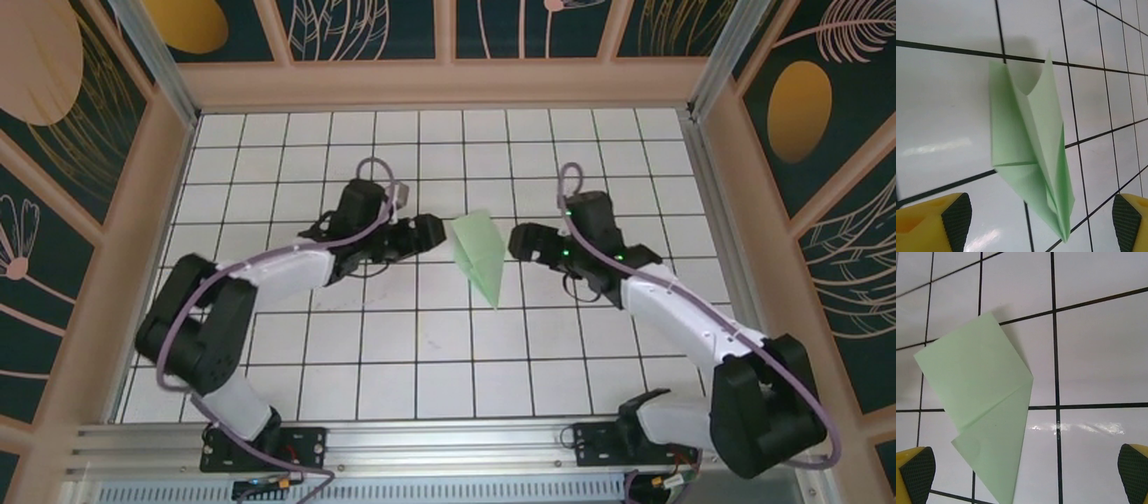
The Euclidean distance from the gripper fingertips to the paper plane at 1030,152 is 0.114 meters.
